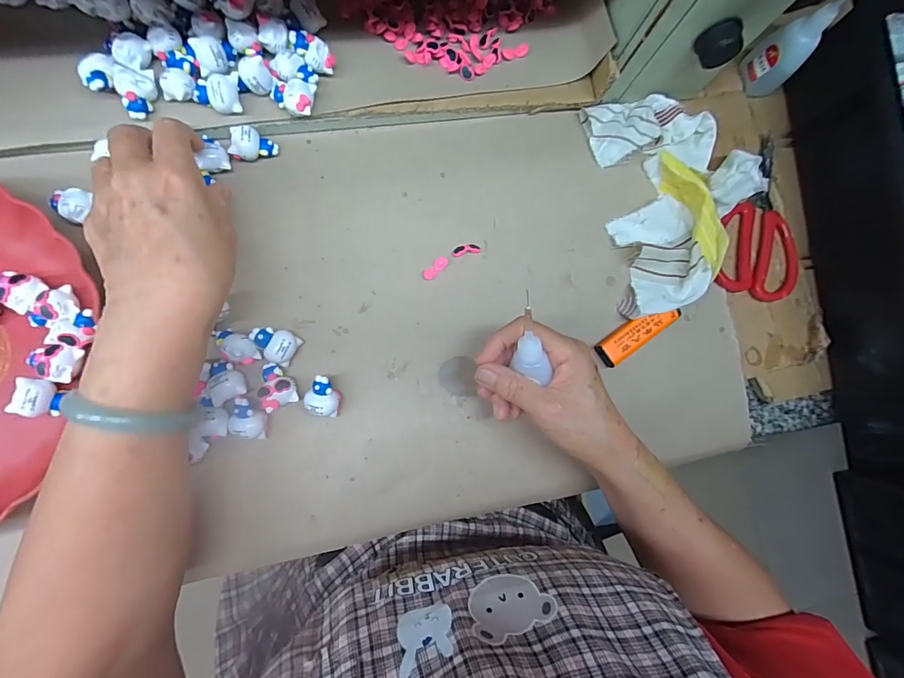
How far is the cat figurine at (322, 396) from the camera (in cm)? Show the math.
Edges: (322, 375), (322, 416)
Physical span across the line of sight ~ 3.2 cm
Span in the image = 416 - 375 = 41 px
Focal length ~ 410 px
Depth = focal length * physical span / span in the image = 410 * 3.2 / 41 = 32.0 cm
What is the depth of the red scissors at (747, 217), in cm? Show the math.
Edges: (771, 138), (755, 299)
Physical span across the line of sight ~ 15.1 cm
Span in the image = sqrt((771 - 755)**2 + (299 - 138)**2) = 162 px
Depth = focal length * physical span / span in the image = 410 * 15.1 / 162 = 38.2 cm
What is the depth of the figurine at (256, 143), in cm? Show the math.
Edges: (227, 148), (278, 147)
Physical span across the line of sight ~ 4.1 cm
Span in the image = sqrt((278 - 227)**2 + (148 - 147)**2) = 51 px
Depth = focal length * physical span / span in the image = 410 * 4.1 / 51 = 33.0 cm
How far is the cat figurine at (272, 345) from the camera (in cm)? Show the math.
Edges: (252, 329), (294, 356)
Physical span across the line of sight ~ 3.8 cm
Span in the image = sqrt((294 - 252)**2 + (356 - 329)**2) = 50 px
Depth = focal length * physical span / span in the image = 410 * 3.8 / 50 = 31.2 cm
